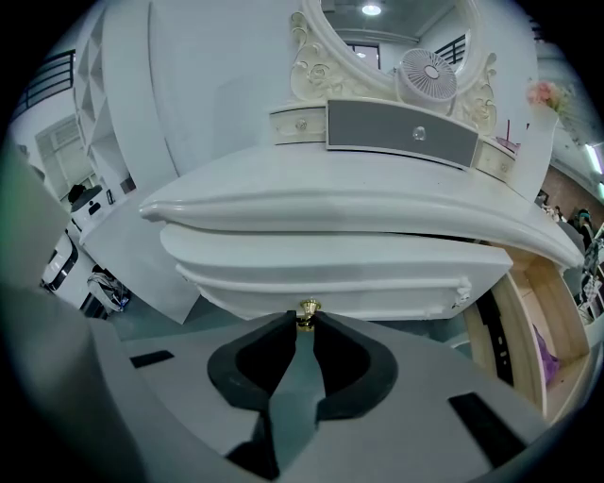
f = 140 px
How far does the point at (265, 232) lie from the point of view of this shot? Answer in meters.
0.11m
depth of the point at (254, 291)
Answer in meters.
0.11m
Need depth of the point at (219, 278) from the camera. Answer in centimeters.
11cm
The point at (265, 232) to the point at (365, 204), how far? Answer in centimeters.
8cm
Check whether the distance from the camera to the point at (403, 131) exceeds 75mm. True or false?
true
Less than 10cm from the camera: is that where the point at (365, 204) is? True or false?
true
